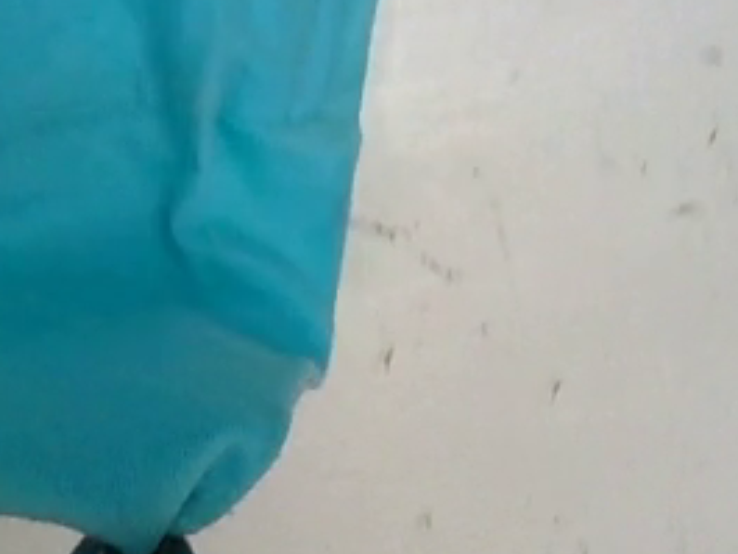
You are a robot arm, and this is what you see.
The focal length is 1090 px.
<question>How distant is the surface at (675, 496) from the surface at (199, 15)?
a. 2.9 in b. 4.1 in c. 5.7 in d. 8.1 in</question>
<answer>d. 8.1 in</answer>
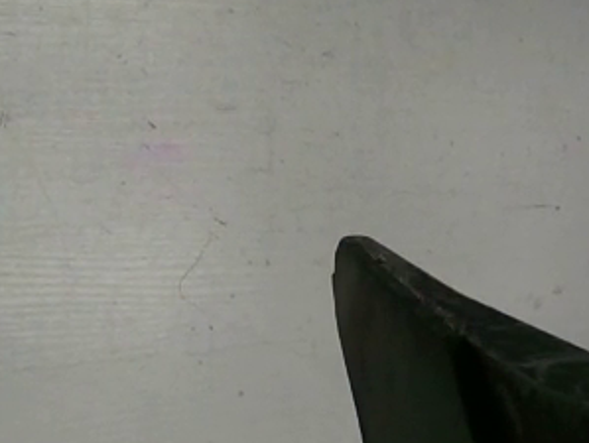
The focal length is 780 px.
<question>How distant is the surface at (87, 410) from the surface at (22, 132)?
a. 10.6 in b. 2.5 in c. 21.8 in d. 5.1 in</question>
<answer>d. 5.1 in</answer>
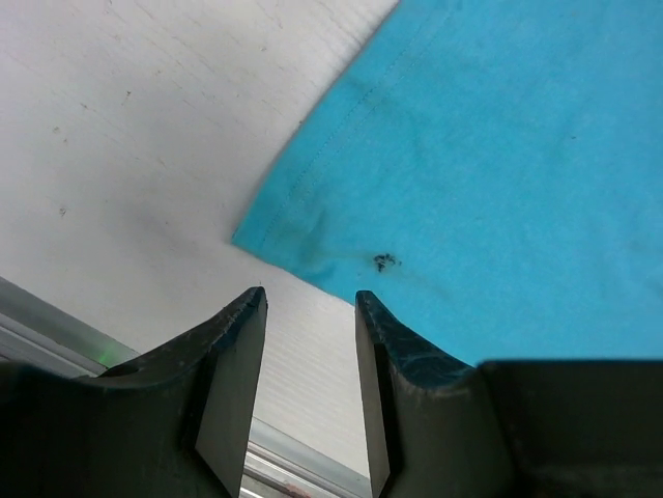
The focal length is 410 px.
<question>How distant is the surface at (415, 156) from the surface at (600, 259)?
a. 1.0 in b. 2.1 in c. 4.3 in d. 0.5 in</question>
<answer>c. 4.3 in</answer>
